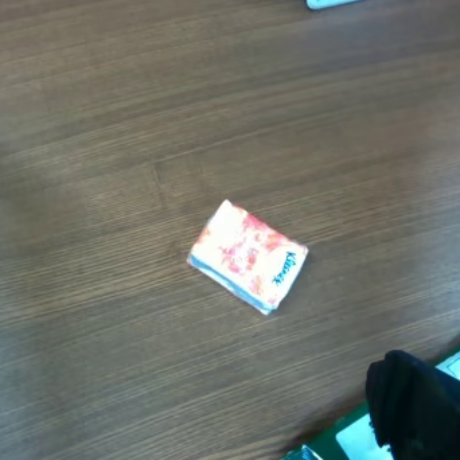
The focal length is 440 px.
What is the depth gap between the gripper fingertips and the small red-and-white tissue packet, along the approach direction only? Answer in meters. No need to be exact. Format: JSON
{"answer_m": 0.20}
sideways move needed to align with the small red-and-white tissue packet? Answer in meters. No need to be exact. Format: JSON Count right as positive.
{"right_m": 0.05}
